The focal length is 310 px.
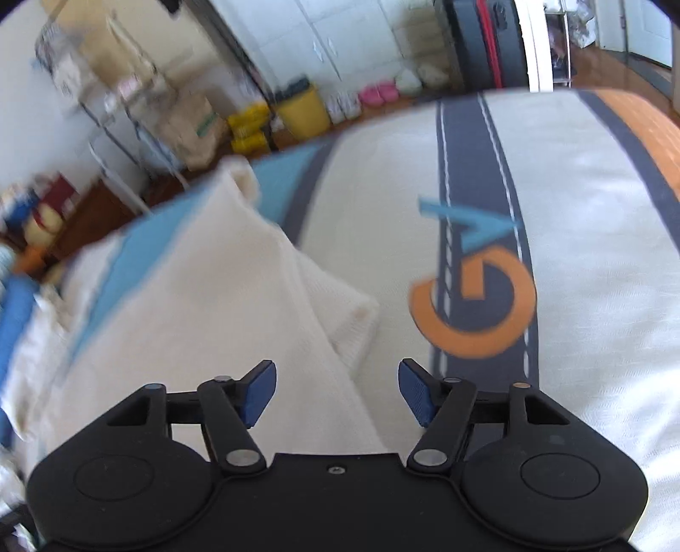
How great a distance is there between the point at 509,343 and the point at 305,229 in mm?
183

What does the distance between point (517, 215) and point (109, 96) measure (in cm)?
147.5

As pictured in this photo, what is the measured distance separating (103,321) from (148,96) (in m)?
1.61

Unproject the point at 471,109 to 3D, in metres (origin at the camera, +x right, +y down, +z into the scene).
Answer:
(0.137, -0.190, 0.258)

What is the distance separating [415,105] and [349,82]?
0.44 meters

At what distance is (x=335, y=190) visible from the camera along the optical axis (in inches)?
10.75

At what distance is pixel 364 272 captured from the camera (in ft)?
0.69

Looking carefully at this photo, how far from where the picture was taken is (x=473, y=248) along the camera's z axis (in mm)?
181

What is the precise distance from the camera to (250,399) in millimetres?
95

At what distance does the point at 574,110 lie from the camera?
0.20m

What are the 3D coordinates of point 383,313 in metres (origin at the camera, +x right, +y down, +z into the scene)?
(0.028, 0.010, 0.186)

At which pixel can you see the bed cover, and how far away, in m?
(573, 212), 0.157 m

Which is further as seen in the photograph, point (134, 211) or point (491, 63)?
point (134, 211)

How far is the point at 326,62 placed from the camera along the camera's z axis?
123.4cm

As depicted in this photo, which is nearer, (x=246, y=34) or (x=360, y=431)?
(x=360, y=431)

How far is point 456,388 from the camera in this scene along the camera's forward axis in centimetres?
8.6

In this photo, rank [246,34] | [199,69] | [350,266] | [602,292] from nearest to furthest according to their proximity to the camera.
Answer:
[602,292] → [350,266] → [246,34] → [199,69]

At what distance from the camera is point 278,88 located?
1322 millimetres
